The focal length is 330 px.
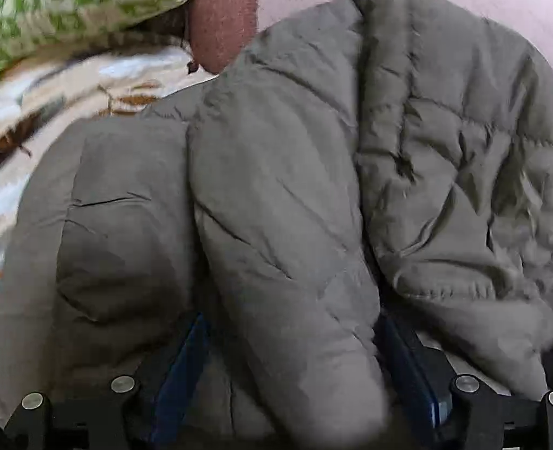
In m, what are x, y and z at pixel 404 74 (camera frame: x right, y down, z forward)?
(0.050, -0.060, 0.116)

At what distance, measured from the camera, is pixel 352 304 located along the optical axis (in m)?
0.10

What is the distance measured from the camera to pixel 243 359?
98mm

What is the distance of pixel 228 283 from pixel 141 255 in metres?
0.03

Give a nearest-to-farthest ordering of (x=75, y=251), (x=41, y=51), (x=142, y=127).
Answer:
(x=75, y=251)
(x=142, y=127)
(x=41, y=51)

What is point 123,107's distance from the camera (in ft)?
0.94

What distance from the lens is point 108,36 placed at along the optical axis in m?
0.34

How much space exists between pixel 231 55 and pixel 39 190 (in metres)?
0.30

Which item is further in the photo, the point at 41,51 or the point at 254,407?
the point at 41,51

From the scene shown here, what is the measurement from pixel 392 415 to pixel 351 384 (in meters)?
0.01

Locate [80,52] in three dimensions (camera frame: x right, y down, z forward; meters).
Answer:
(-0.259, -0.225, 0.339)

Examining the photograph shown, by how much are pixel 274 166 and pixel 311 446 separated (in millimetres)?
86

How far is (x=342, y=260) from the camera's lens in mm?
103

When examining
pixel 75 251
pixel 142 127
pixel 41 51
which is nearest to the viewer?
pixel 75 251

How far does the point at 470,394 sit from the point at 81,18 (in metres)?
0.43

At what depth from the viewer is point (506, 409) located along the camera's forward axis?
0.184 ft

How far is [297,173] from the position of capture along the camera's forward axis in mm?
108

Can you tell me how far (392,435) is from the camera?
73 millimetres

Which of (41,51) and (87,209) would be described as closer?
(87,209)

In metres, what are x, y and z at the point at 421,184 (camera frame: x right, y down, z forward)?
(0.050, -0.014, 0.109)

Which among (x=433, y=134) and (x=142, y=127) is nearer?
(x=433, y=134)

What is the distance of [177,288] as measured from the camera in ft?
0.36
